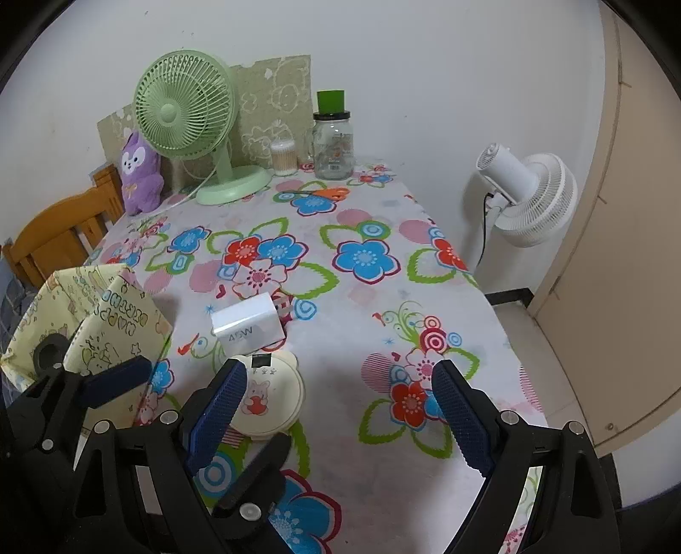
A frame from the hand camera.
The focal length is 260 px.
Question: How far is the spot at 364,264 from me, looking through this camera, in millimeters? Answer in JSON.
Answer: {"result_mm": 308}

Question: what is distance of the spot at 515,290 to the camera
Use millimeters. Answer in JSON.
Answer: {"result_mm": 1097}

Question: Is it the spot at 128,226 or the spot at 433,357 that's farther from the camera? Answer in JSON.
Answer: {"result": "spot at 128,226"}

